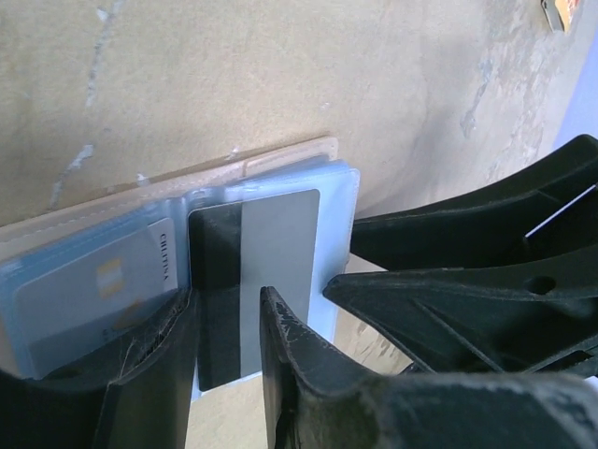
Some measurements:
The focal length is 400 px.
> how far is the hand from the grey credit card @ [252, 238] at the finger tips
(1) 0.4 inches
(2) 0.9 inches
2
